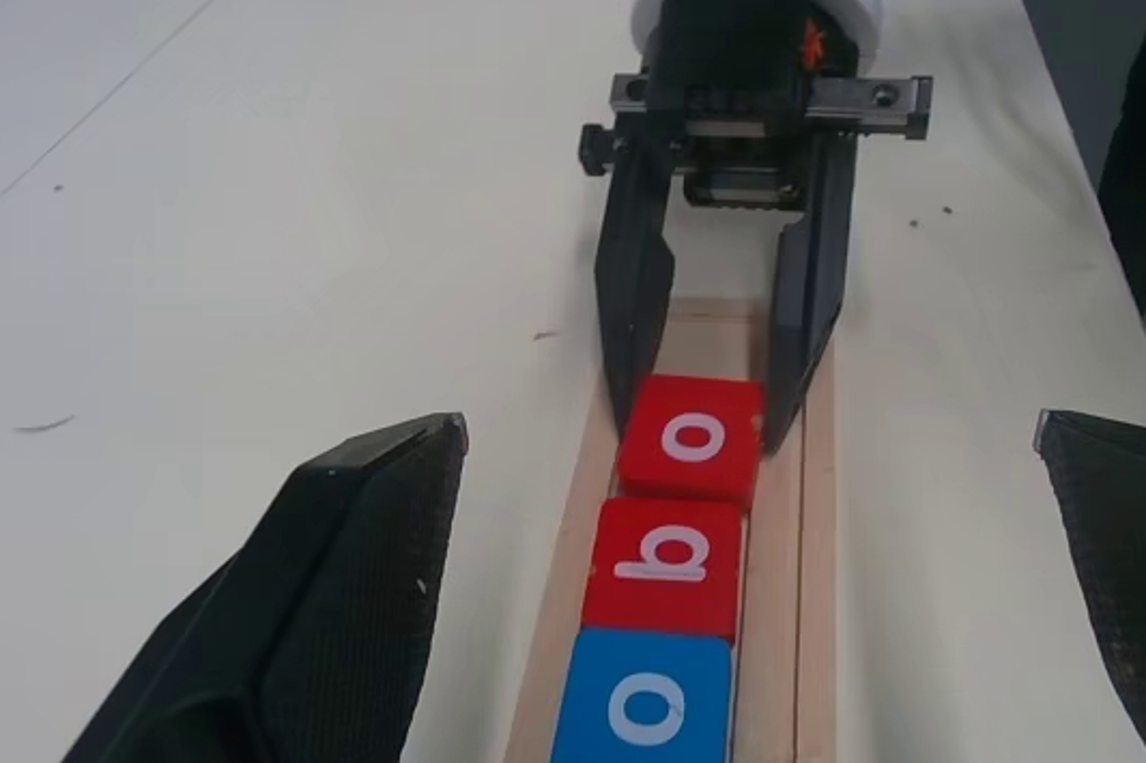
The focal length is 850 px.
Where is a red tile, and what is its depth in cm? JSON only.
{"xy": [667, 553], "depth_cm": 17.4}
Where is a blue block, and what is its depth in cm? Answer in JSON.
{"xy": [648, 693], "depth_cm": 15.3}
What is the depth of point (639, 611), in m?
0.17
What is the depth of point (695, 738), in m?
0.15
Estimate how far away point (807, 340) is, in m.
0.20
